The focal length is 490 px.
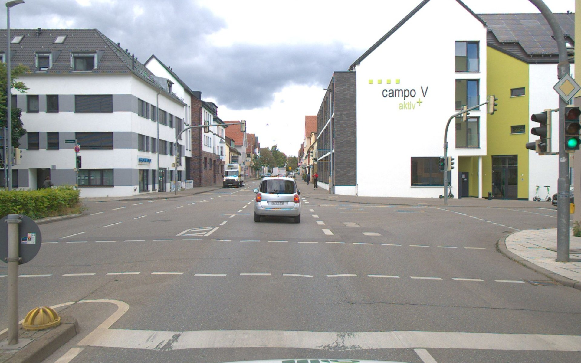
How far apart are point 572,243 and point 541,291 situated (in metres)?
6.42

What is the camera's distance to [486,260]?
395 inches

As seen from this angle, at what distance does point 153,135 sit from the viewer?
43751 millimetres

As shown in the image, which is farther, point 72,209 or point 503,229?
point 72,209

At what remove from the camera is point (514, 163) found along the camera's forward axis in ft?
132

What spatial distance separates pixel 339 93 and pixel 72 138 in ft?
69.6

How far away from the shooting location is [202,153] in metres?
61.0

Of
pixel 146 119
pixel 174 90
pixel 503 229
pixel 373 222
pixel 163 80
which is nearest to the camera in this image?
pixel 503 229

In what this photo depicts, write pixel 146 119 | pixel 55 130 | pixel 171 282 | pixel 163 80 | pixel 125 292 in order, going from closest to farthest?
1. pixel 125 292
2. pixel 171 282
3. pixel 55 130
4. pixel 146 119
5. pixel 163 80

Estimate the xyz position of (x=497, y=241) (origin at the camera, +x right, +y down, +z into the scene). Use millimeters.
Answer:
(5479, 1636, 13226)

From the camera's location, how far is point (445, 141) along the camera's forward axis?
3913 centimetres

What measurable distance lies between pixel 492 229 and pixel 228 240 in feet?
31.3

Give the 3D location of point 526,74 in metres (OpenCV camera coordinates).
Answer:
(18.63, -7.99, 39.36)

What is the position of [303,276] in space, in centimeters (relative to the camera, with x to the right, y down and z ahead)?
(13, 151, 787)

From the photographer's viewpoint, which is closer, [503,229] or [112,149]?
[503,229]

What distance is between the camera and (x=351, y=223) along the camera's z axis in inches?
700

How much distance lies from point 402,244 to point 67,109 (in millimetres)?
33560

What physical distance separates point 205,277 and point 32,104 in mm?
36730

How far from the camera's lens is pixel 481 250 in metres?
11.6

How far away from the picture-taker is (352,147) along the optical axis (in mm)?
39449

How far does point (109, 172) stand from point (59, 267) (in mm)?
31379

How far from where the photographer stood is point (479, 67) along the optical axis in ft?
129

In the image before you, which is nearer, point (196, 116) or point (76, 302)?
point (76, 302)
